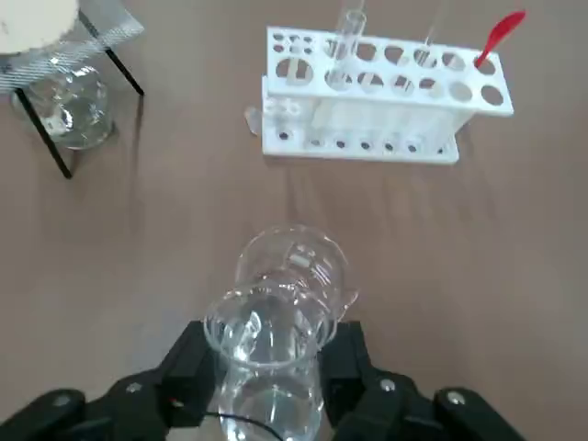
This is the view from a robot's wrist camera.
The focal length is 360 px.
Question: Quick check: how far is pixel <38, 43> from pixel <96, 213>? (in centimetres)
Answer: Around 14.5 cm.

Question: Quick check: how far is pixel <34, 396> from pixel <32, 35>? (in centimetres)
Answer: Around 26.0 cm.

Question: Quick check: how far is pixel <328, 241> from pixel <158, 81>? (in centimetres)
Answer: Around 25.2 cm.

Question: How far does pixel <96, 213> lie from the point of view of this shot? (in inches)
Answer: Around 12.8 in.

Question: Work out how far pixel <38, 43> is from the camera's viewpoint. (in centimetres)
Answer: Around 22.9 cm.

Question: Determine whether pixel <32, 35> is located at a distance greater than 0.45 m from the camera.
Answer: No.

